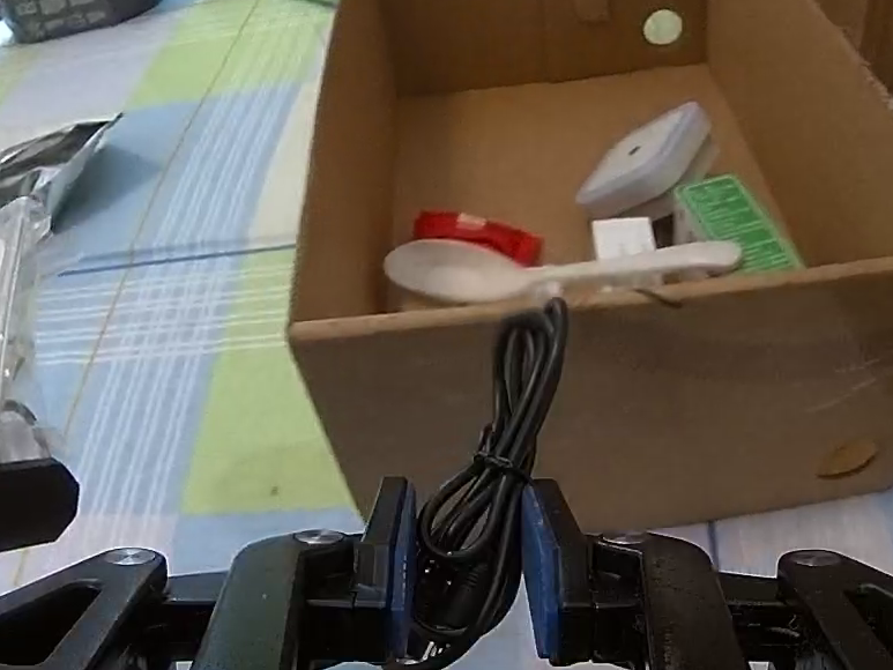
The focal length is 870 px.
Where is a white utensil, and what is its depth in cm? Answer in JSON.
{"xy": [453, 272], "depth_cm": 38.8}
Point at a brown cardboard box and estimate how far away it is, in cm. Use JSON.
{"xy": [491, 58], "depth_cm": 54.2}
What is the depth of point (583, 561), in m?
0.101
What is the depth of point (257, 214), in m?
0.503
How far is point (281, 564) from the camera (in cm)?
8.7
